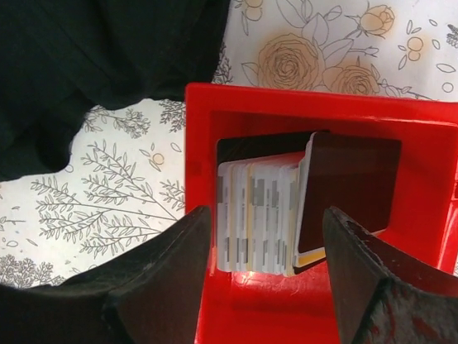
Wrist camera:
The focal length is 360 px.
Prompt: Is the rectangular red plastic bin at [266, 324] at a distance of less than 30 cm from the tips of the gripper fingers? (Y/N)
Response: Y

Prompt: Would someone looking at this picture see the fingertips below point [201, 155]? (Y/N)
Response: Y

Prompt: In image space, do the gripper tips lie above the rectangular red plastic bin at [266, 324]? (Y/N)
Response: Y

